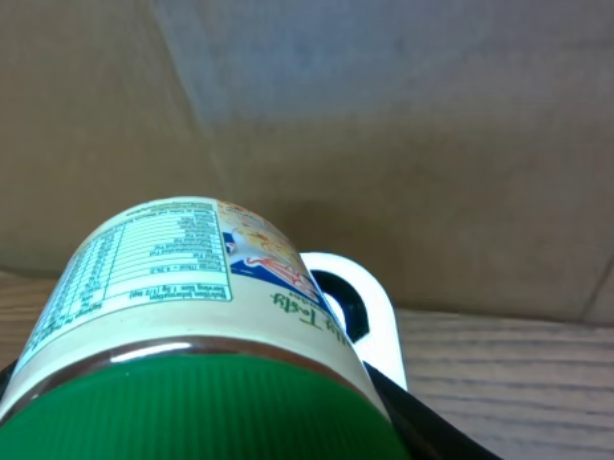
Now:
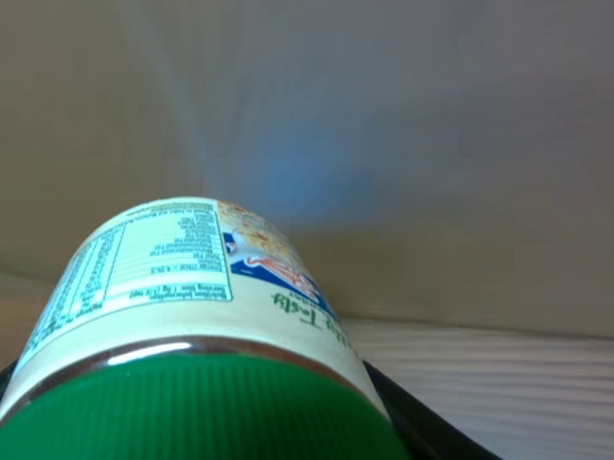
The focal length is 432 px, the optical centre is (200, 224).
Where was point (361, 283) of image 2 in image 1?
[446, 218]
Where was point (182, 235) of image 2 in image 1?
moved
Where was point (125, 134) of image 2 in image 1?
out of view
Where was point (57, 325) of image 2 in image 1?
on the gripper
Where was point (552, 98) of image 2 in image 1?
out of view
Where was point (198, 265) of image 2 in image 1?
moved
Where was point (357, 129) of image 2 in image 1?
out of view
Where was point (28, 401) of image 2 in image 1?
on the gripper
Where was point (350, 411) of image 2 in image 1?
on the gripper
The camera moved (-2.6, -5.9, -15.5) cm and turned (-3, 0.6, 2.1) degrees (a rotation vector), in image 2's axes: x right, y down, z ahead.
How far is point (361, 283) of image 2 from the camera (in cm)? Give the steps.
In image 1: (446, 218)
Lens distortion: small
Without the rotation = (446, 218) rotated by (3, -0.6, -2.1) degrees = (440, 187)
Parallax in y = 187 - 283 = -96 px
Pixels from centre = 187 - 224 = -37 px
Depth = (focal length × move down - pixels from centre × move ahead) / parallax = (432 × (-5.9) - (-37) × (-15.5)) / (-96) = (-2548.8 - 573.5) / (-96) = -3122.3 / (-96) = 32.5 cm
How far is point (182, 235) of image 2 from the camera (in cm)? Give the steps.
In image 1: it moved, so can't triangulate
Depth ≈ 8.9 cm
